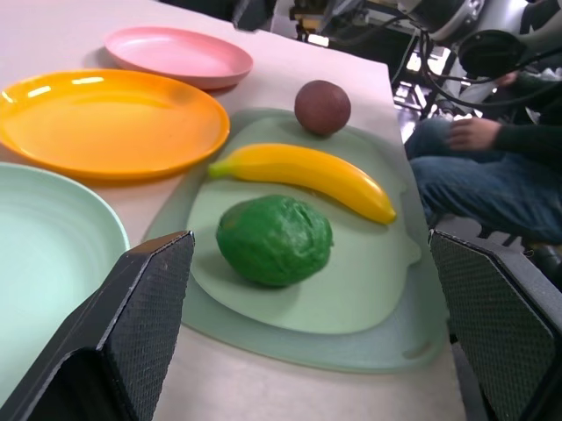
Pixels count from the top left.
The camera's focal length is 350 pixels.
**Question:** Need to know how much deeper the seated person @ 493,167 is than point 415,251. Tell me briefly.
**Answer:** 610mm behind.

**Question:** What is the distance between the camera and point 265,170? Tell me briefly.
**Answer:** Estimated at 292mm.

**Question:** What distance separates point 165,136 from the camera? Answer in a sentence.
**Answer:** I'd estimate 329mm.

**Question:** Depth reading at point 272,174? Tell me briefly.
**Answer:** About 295mm.

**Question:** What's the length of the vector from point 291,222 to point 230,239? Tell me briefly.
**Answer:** Somewhere around 34mm.

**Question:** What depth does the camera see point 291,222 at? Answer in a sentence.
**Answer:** The depth is 191mm.

